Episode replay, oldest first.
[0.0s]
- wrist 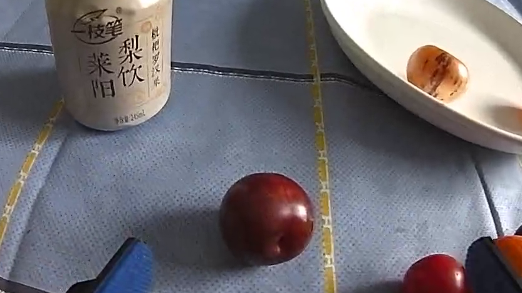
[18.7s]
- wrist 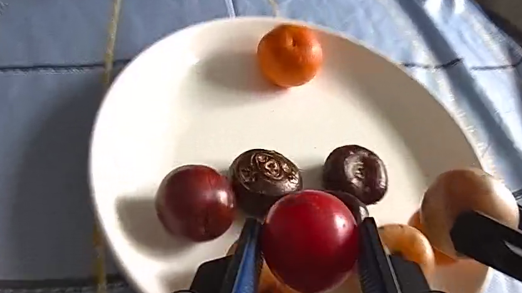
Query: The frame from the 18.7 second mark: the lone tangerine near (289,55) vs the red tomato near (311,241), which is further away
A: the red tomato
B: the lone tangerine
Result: B
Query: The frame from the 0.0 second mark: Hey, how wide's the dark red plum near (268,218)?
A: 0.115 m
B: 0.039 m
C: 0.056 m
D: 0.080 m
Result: B
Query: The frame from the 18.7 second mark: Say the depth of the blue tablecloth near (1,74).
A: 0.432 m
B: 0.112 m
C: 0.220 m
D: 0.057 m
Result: C
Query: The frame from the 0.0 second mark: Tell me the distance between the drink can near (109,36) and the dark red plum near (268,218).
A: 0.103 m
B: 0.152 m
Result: A
